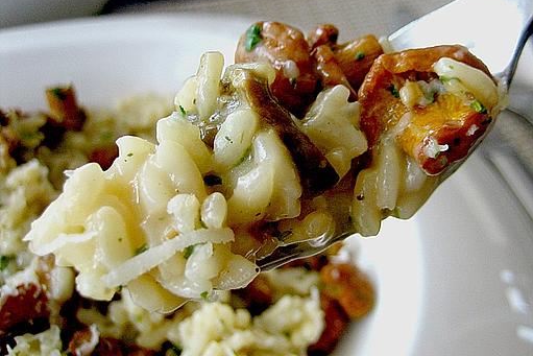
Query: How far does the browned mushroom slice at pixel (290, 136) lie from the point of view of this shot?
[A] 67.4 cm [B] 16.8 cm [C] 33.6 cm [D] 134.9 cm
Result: B
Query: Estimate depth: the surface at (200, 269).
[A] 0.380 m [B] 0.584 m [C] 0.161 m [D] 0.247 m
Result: C
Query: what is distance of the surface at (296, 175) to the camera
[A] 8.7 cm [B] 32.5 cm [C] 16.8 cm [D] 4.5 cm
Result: C
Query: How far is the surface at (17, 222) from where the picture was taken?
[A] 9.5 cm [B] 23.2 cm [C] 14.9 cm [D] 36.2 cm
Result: B
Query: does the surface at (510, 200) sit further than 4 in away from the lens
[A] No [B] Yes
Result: B
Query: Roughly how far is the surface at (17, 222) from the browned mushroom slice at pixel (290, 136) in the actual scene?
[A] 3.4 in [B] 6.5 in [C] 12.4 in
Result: A
